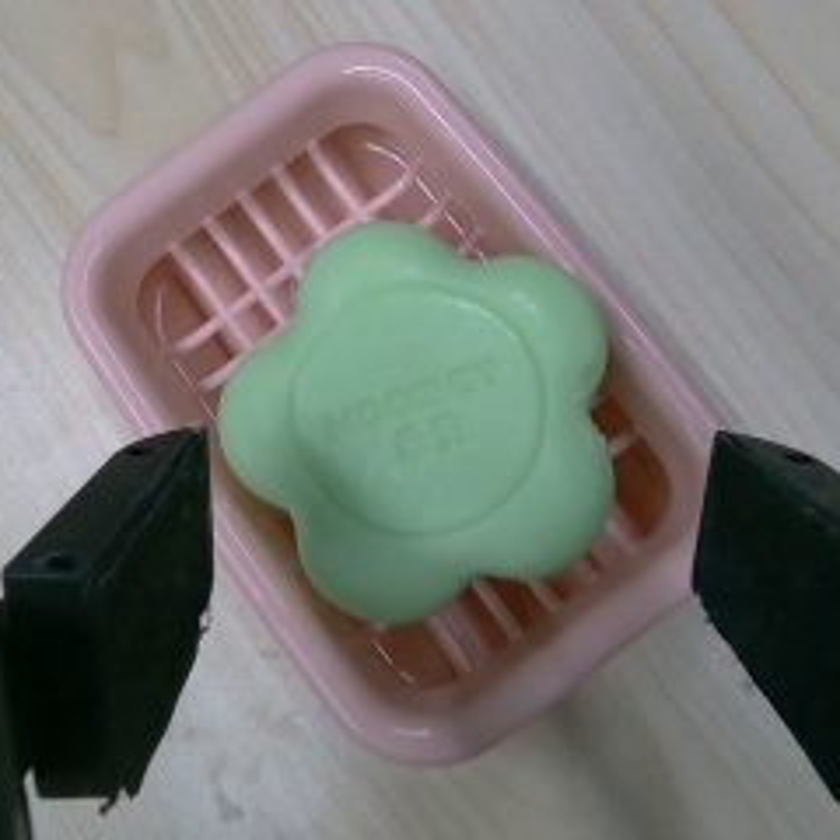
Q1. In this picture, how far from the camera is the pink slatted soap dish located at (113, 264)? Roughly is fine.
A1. 15 centimeters

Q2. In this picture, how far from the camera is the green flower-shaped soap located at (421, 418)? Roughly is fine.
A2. 11 centimeters

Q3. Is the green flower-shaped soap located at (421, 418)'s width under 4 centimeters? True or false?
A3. False

